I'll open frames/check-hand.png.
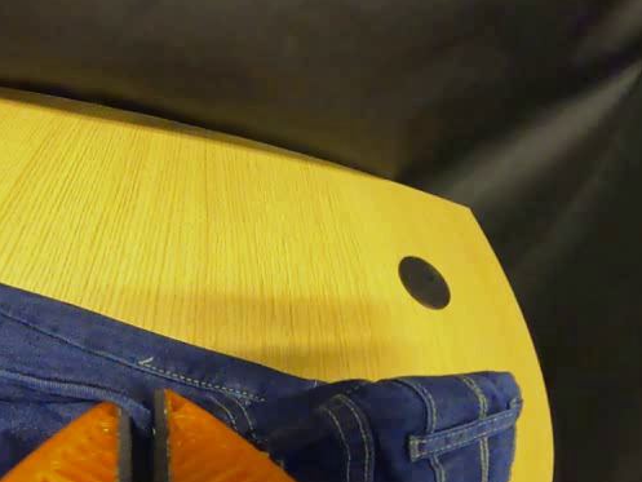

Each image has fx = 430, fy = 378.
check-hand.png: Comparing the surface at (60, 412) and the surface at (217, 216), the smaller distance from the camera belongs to the surface at (60, 412).
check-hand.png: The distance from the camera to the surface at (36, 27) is 218 mm.
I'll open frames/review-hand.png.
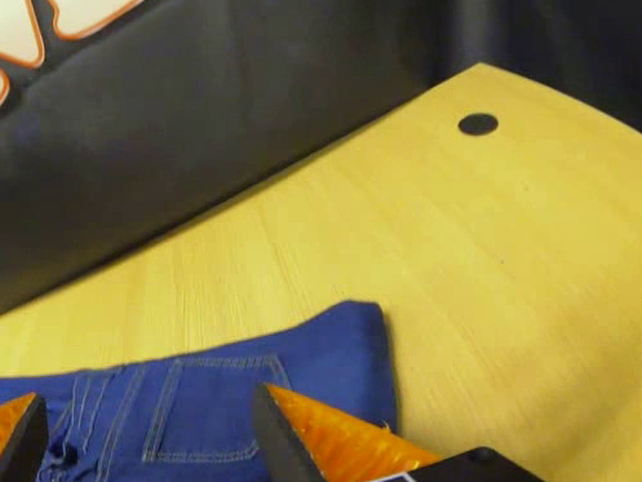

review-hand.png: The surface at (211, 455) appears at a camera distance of 282 mm.
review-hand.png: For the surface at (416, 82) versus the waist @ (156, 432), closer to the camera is the waist @ (156, 432).
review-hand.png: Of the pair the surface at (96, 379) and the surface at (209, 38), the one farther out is the surface at (209, 38).
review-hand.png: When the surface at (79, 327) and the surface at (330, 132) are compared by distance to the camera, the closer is the surface at (79, 327).
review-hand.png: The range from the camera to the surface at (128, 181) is 563 mm.
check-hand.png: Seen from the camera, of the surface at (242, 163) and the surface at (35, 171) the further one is the surface at (242, 163).
